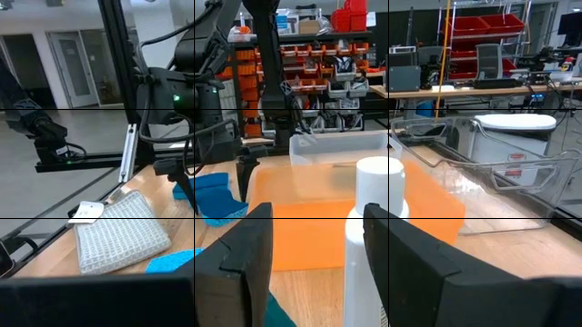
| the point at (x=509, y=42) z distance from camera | 3.5 m |
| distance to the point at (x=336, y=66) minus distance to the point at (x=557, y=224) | 2.1 m |
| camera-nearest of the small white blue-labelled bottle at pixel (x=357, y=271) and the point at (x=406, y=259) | the point at (x=406, y=259) |
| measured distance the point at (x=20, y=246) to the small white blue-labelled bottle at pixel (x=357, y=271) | 0.5 m |
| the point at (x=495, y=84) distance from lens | 2.3 m |
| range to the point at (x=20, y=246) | 0.4 m |
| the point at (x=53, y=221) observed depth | 2.2 m |
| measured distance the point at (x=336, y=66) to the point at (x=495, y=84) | 1.3 m |
